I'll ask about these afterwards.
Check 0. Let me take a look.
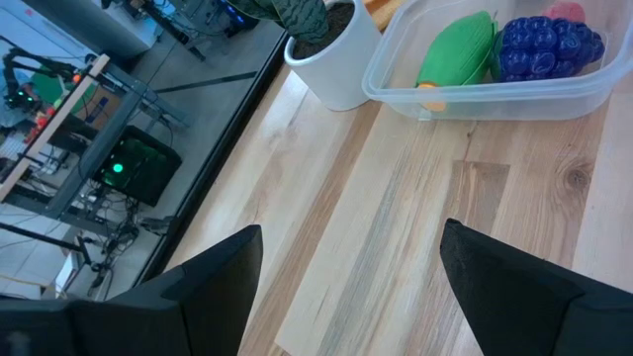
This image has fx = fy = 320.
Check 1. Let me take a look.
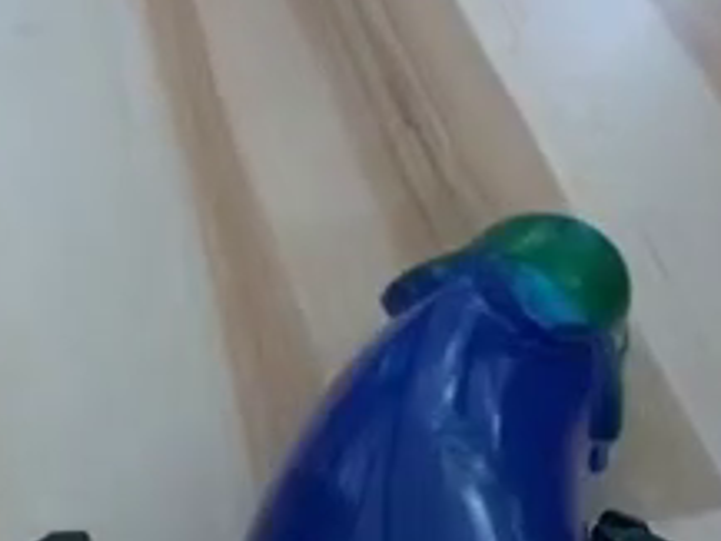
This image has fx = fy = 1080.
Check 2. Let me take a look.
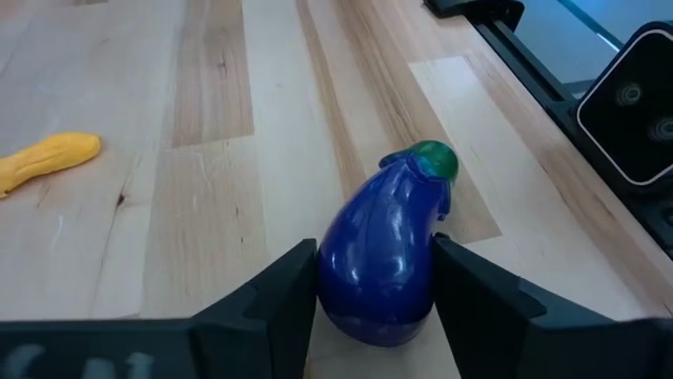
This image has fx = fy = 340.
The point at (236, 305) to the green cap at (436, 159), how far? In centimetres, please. 8.3 cm.
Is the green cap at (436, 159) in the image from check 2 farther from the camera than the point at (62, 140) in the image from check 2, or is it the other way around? The point at (62, 140) in the image from check 2.
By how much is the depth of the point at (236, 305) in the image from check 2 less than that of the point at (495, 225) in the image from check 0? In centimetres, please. 14.5 cm.
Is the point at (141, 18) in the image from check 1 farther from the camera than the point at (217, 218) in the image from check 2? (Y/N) Y.
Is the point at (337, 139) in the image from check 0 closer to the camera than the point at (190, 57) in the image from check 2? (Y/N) N.
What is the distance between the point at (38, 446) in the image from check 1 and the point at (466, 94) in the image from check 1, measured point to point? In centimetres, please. 8.9 cm.
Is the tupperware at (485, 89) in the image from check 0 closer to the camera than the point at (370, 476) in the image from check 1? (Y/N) N.
